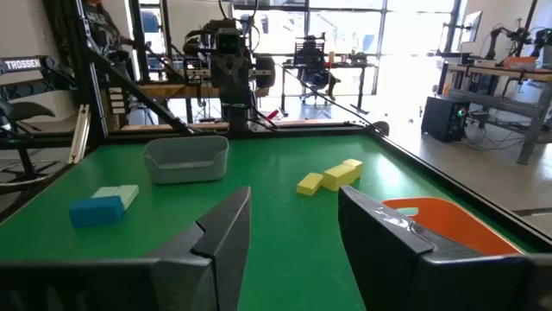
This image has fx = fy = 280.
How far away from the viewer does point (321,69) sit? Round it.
~374 cm.
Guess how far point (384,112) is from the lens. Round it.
~425 cm.
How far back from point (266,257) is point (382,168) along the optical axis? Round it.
~24 cm.
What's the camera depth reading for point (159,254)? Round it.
~6 cm.
